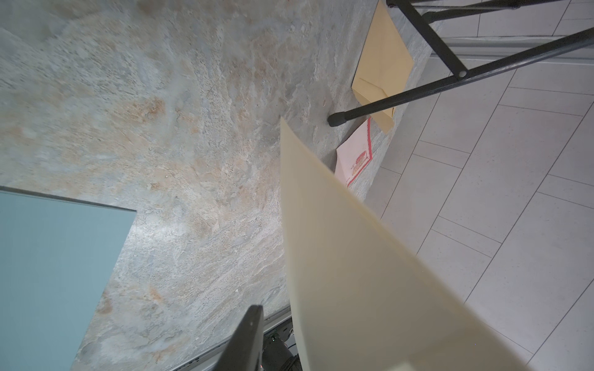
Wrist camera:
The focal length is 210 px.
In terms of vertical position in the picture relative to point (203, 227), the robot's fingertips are further down.
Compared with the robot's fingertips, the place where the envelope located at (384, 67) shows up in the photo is higher.
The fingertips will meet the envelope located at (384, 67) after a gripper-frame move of 0.174 m right, 0.112 m up and 0.366 m forward.
